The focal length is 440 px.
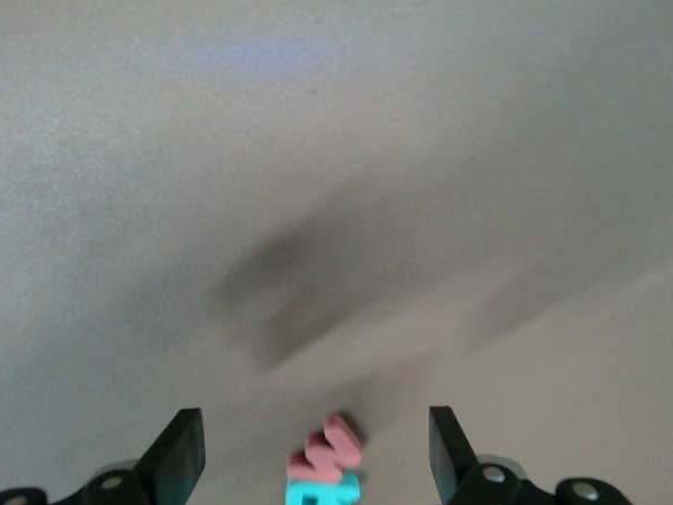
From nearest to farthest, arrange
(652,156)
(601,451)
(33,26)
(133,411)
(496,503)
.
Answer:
1. (496,503)
2. (33,26)
3. (652,156)
4. (133,411)
5. (601,451)

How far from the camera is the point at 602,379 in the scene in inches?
8.01

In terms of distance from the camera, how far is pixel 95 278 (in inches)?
6.50

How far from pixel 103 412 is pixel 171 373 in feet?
0.117

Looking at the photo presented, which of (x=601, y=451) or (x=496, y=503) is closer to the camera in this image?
(x=496, y=503)

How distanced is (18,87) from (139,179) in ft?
0.141

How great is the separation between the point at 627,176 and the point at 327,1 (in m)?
0.128

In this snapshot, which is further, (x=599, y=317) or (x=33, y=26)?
(x=599, y=317)

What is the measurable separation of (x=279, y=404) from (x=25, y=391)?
0.103m

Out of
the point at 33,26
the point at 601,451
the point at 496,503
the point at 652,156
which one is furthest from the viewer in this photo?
the point at 601,451

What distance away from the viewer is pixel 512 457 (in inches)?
8.57

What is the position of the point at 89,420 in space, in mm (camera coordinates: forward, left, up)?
(189, 105, -72)

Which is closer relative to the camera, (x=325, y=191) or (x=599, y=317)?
(x=325, y=191)

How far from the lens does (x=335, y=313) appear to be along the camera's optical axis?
0.178 metres

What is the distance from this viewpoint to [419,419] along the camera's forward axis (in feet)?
0.667

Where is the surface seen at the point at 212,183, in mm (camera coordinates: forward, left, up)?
(155, 43, 24)

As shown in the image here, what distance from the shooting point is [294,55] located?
0.142m

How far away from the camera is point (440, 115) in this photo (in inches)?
6.01

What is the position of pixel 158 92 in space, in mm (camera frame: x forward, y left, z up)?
(143, 57, 51)

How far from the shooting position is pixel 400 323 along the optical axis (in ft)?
0.599

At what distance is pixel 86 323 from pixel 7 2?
0.108 metres

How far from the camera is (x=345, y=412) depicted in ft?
0.651

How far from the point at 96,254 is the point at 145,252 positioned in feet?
0.057
